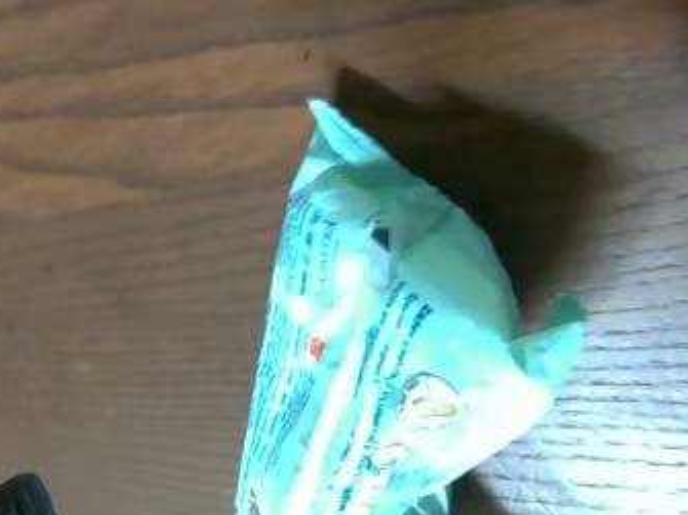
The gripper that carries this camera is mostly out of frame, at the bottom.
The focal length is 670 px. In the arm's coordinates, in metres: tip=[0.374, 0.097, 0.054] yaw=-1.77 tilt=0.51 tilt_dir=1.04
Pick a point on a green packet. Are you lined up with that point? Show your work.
Green packet: pixel (405, 376)
Spot straight below the gripper: (449, 423)
Error right in the picture ≈ -0.009 m
Error up in the picture ≈ 0.007 m
Picture right, in the arm's axes = (cos(yaw), sin(yaw)) = (cos(-1.77), sin(-1.77)) = (-0.198, -0.980)
Picture up, in the arm's axes = (-sin(yaw), cos(yaw)) = (0.980, -0.198)
Move = error right × picture right + error up × picture up = -0.009 × (-0.198, -0.980) + 0.007 × (0.980, -0.198) = (0.009, 0.007) m
New position = tip + move = (0.374, 0.097) + (0.009, 0.007) = (0.383, 0.104) m
Length of the move = √(0.009² + 0.007²) = 0.011 m
Lined up (within 0.02 m)? 0.011 < 0.02, so yes
